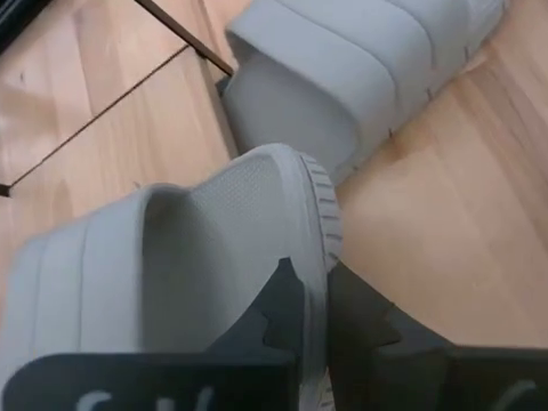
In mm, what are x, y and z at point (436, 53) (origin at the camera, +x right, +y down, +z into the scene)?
(71, -66, 160)

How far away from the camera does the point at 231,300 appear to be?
137 millimetres

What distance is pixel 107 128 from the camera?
247mm

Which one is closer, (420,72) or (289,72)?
(420,72)

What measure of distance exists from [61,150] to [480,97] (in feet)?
0.90

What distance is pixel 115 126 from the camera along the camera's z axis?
0.799ft

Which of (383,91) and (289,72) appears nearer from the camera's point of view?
(383,91)

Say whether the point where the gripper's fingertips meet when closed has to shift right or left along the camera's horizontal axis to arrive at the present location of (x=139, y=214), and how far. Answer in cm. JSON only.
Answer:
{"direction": "left", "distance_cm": 5.9}

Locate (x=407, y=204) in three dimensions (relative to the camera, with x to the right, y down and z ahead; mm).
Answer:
(70, 0, 194)

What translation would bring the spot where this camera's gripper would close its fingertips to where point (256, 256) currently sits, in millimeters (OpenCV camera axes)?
(-18, -1, 24)

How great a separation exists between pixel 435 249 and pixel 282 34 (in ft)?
0.42

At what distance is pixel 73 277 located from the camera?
0.13 meters

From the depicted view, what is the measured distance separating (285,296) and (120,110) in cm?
21.1

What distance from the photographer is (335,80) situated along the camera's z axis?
152mm

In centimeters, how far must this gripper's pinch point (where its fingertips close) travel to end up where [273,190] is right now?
3.4

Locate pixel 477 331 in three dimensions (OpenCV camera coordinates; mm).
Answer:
(95, 59, 170)

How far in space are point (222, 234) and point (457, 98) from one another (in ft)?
0.46

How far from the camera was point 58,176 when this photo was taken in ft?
0.87

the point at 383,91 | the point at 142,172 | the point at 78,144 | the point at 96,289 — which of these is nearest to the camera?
the point at 96,289

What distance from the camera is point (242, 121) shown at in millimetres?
217

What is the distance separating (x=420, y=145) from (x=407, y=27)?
6.4 cm

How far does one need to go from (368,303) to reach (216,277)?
78 millimetres

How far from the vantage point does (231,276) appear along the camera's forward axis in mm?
139

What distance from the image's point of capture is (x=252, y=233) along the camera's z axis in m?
0.14

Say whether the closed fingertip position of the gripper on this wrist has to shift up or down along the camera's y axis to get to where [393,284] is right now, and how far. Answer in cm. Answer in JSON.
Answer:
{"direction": "down", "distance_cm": 2.2}

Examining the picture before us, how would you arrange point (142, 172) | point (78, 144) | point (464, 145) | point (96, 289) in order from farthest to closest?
point (78, 144), point (142, 172), point (464, 145), point (96, 289)

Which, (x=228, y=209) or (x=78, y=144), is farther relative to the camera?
(x=78, y=144)
